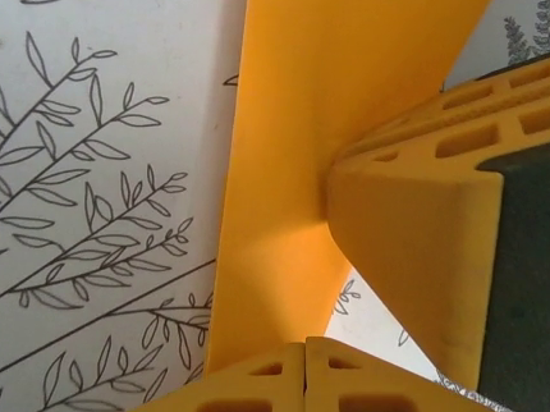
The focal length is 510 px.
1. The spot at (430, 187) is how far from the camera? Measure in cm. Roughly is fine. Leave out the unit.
7
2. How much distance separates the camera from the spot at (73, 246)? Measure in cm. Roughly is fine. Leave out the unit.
8
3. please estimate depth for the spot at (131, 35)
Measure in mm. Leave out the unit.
75
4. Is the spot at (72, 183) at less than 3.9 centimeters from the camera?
no
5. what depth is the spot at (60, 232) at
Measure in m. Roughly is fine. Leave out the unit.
0.08
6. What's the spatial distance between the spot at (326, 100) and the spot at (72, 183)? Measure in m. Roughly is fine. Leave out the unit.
0.05
